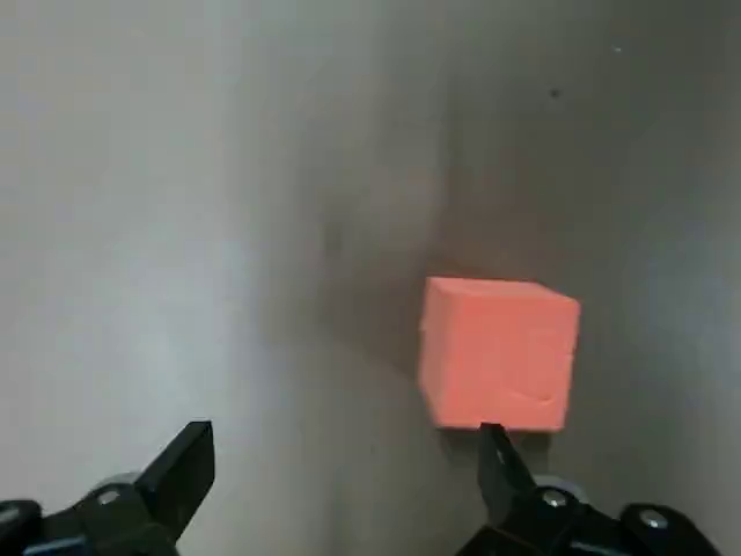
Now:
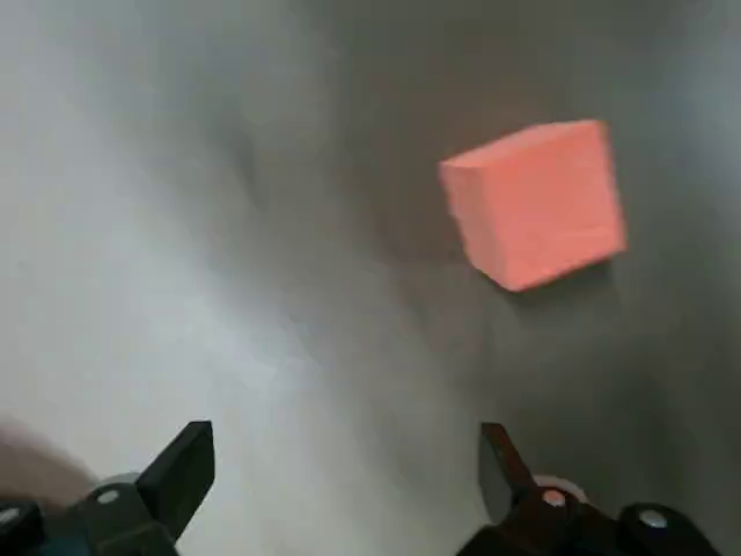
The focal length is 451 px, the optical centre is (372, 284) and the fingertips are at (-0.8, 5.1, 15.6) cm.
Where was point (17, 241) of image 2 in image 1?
out of view
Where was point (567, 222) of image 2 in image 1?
[518, 382]
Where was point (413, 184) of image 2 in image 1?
[396, 285]
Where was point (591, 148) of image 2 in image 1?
[565, 323]
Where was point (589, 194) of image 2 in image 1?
[548, 364]
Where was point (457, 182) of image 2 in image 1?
[435, 301]
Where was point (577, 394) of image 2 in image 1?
out of view
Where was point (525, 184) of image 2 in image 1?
[491, 330]
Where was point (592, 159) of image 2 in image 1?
[562, 332]
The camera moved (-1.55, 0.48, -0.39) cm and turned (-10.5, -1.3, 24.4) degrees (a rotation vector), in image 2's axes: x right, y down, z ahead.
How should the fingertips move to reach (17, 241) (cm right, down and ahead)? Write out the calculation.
Same point in image 1: out of view, so can't triangulate
Depth ≈ 23.9 cm
Right of the camera ≈ -19.0 cm
Down from the camera ≈ -2.3 cm
Offset = (right, down, depth) - fingertips = (-19.0, -2.3, 23.9) - (-0.8, 5.1, 15.6) = (-18.2, -7.4, 8.3) cm
Between the fingers? no
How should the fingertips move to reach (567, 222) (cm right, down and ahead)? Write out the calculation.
Same point in image 1: (518, 382)
Lens distortion: small
Corrected for the turn = (518, 382) rotated by (10.5, 1.3, -24.4) degrees = (538, 230)
Shift in x = 538 - 567 = -29 px
Pixels from centre = 538 - 372 = 166 px
Depth = (focal length * move right - pixels from centre * move ahead) / shift = (451 * (-1.55) - 166 * (-0.39)) / (-29) = (-699.05 - (-64.74)) / (-29) = -634.31 / (-29) = 21.9 cm
Right of the camera = (x - centre x) * depth / focal length = (567 - 372) * 21.9 / 451 = 9.5 cm
Down from the camera = (y - centre y) * depth / focal length = (222 - 284) * 21.9 / 451 = -3.0 cm
Offset = (right, down, depth) - fingertips = (9.5, -3.0, 21.9) - (-0.8, 5.1, 15.6) = (10.3, -8.1, 6.3) cm
Between the fingers? no
